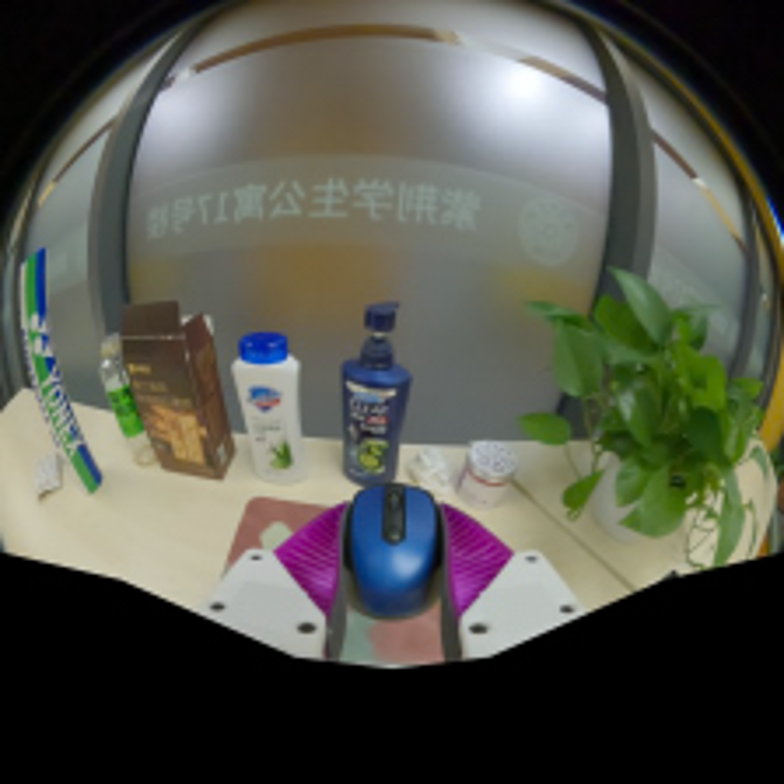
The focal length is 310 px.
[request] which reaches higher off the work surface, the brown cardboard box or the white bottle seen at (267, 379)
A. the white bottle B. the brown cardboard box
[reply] B. the brown cardboard box
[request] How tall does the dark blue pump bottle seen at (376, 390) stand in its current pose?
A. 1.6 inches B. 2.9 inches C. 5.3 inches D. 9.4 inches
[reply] D. 9.4 inches
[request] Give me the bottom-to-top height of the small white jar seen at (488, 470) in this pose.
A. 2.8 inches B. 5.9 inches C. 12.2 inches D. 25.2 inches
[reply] A. 2.8 inches
